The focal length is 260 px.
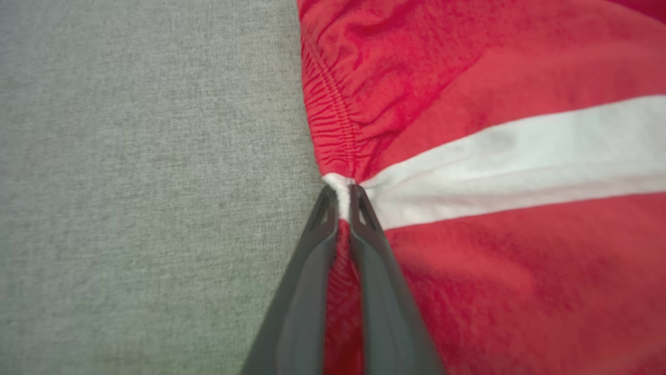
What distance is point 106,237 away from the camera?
0.09 metres

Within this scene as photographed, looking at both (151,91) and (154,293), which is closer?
(154,293)

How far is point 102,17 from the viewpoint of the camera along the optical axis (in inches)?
4.84

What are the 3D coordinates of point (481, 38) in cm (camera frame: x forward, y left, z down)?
(11.1, -6.6, -6.3)

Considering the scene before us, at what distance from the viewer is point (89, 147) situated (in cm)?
10.0

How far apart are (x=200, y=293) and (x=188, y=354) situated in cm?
1.9

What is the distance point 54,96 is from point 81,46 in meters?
0.03

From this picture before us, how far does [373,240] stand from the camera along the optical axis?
2.93 inches

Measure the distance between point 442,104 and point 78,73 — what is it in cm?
16.4

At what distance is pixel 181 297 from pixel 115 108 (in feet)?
0.28

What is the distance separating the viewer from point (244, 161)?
98 mm

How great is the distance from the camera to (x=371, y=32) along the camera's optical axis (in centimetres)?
11.0

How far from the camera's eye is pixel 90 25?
12.2 cm

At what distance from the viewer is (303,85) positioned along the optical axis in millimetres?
107

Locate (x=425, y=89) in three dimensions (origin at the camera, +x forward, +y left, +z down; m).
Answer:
(0.107, -0.039, -0.038)

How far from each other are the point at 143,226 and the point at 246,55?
3.21 inches

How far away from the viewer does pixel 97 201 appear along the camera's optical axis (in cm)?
9.4

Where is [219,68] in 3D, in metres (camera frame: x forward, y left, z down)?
(0.111, 0.050, -0.049)

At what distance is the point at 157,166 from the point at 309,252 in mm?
72

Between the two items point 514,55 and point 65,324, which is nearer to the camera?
point 65,324
